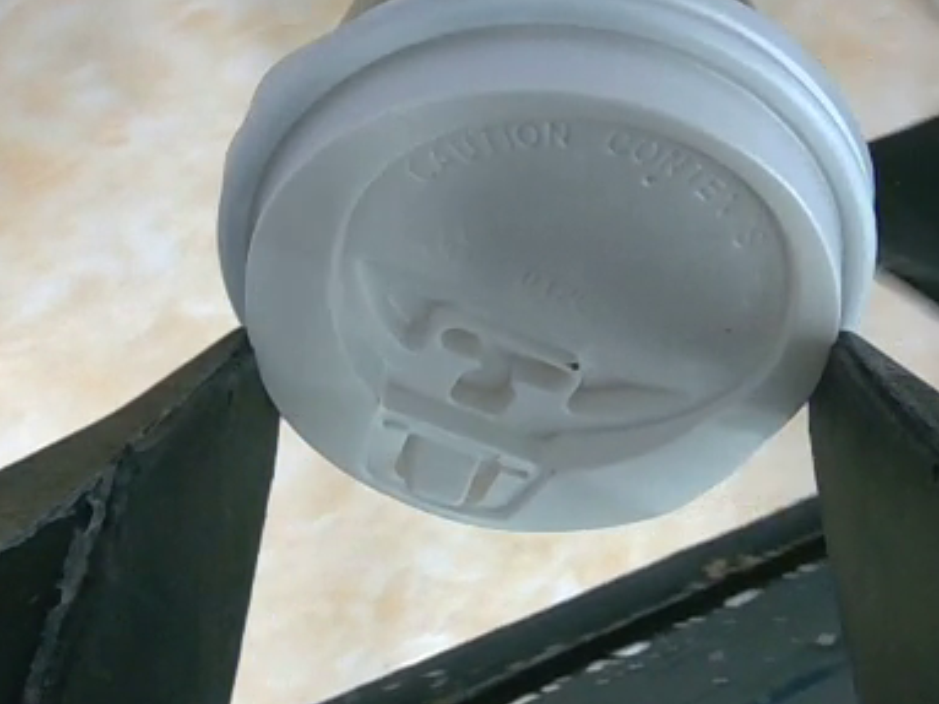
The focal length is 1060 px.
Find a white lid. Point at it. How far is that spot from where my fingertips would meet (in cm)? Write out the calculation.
Where the fingertips would meet: at (544, 359), depth ≈ 14.9 cm
White lid: at (545, 221), depth ≈ 12.3 cm
Forward = object depth - fingertip depth = 12.3 - 14.9 = -2.6 cm
Right of the fingertips ≈ 0.0 cm
Down from the fingertips ≈ -1.9 cm
Straight-line distance = √(forward² + right² + down²) = √((-2.6)² + 0.0² + (-1.9)²) = 3.2 cm
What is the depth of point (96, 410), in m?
0.336
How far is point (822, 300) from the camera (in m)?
0.128
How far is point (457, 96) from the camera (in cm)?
11.3
